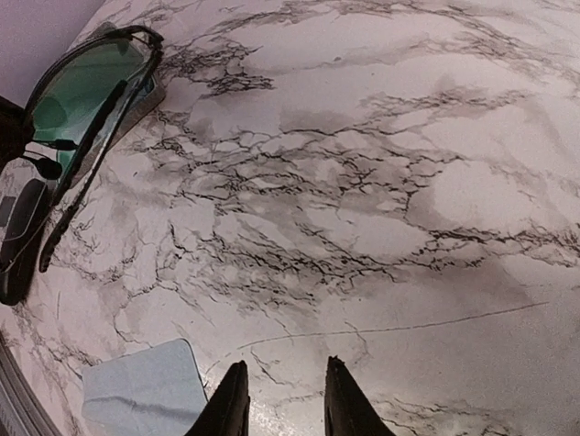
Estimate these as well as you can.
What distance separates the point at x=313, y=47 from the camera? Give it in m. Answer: Roughly 0.239 m
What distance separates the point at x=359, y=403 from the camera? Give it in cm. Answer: Roughly 6.8 cm
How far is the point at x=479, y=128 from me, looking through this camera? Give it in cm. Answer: Roughly 17.5 cm
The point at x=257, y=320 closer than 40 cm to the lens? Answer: Yes
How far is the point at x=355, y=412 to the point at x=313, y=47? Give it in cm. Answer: Roughly 25.7 cm
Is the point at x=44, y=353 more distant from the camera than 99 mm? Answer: Yes
